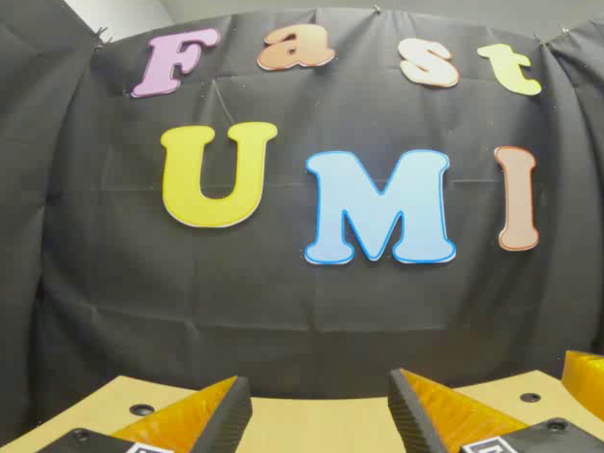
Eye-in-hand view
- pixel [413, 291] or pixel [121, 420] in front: pixel [121, 420]
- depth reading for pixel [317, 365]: 72 cm
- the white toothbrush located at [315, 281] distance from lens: not in view
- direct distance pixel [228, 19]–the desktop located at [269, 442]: 137 cm
